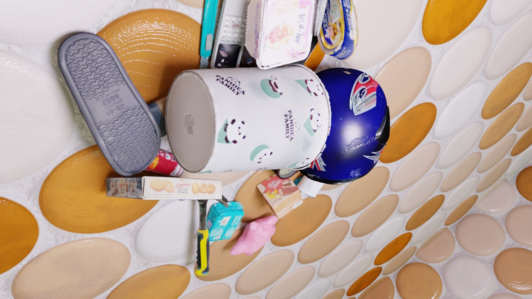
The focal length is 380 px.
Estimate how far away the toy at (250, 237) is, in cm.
123.5
